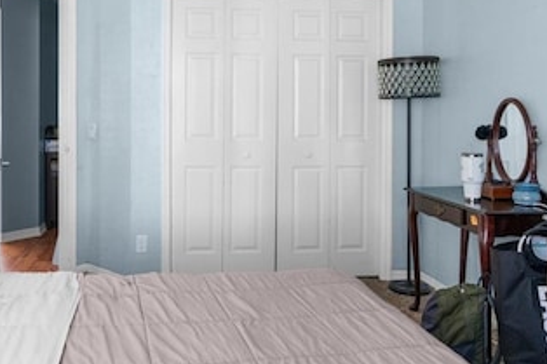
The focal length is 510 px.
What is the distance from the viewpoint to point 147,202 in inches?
137

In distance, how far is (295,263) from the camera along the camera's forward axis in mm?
3835

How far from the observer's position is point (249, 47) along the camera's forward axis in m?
3.57

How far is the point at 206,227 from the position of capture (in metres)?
3.63

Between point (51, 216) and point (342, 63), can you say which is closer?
point (342, 63)

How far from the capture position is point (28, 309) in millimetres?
1551

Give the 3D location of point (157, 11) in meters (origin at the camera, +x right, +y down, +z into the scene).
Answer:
(-0.81, -1.19, 3.33)

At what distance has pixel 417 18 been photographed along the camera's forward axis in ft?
12.5

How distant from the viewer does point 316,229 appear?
3.84 meters

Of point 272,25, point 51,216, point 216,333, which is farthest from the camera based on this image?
point 51,216

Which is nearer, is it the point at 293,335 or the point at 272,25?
the point at 293,335

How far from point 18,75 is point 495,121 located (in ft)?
12.9

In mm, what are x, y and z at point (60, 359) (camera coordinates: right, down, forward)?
(-546, 449, 1270)

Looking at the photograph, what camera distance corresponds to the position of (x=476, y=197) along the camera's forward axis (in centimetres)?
286

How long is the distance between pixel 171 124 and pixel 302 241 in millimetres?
1273

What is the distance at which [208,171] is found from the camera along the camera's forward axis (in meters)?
3.60

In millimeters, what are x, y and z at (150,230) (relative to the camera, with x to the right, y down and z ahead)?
(-876, 337, 3519)

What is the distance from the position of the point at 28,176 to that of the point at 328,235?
115 inches

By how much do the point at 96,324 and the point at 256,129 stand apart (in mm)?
2334

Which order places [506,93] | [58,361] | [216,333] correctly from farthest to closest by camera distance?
[506,93], [216,333], [58,361]

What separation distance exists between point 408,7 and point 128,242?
2.63 m

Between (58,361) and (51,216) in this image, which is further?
(51,216)

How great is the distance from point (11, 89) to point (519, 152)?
4.06 m
